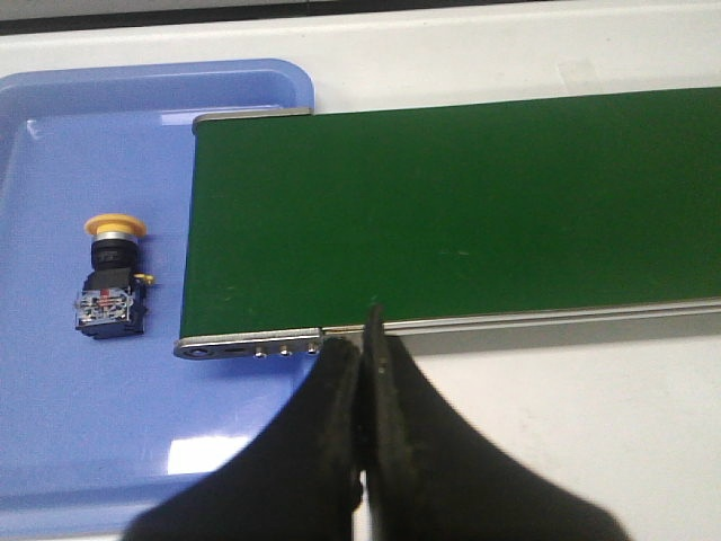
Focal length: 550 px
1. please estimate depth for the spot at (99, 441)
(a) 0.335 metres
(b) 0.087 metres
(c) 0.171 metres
a
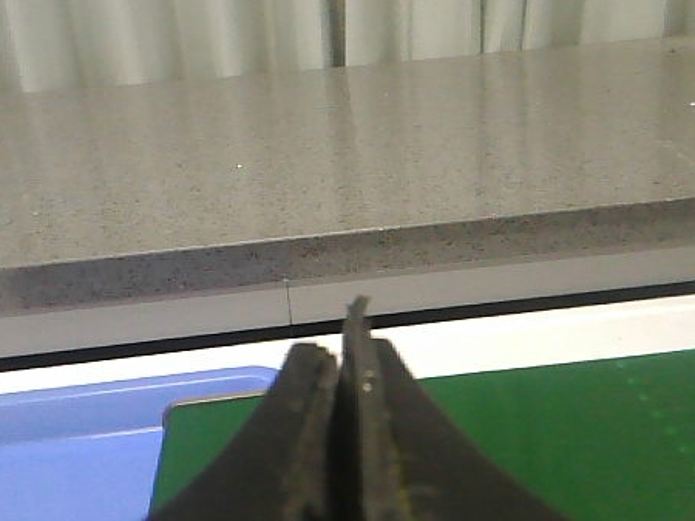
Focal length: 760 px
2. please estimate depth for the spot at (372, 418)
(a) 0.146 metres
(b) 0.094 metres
b
